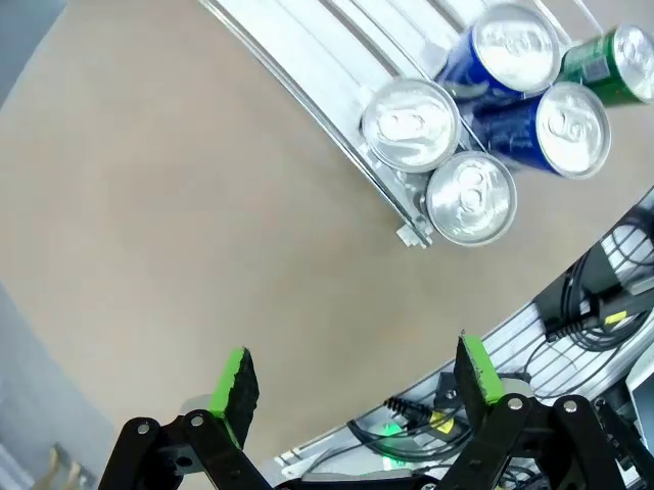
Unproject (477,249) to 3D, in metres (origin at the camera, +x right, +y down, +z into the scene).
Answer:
(0.138, 0.000, 0.321)

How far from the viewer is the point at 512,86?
0.16 m

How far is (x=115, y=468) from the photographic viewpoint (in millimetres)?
79

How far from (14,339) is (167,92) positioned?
2.22 meters

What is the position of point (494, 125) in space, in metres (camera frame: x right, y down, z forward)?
(0.114, -0.085, 0.226)

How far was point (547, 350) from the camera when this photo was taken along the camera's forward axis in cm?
48.5

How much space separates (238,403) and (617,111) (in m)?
0.41

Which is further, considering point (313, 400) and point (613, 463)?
point (313, 400)

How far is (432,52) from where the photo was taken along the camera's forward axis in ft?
0.91

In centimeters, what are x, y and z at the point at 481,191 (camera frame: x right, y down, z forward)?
(8.4, -3.2, 18.8)

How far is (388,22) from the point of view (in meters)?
0.28

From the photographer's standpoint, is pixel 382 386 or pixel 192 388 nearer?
pixel 382 386

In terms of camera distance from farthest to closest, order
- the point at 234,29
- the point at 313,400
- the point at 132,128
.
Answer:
the point at 313,400, the point at 132,128, the point at 234,29

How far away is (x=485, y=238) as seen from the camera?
7.65 inches

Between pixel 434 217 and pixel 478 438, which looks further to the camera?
pixel 434 217

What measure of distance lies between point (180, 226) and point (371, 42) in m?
0.25

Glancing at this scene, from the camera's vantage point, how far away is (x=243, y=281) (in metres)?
0.35

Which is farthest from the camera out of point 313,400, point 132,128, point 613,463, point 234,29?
point 313,400

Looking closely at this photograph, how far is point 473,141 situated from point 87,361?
1.713 feet

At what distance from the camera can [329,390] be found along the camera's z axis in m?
0.37

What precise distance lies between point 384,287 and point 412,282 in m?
0.03

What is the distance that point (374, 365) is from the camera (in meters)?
0.36

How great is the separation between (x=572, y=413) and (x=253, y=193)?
0.30m
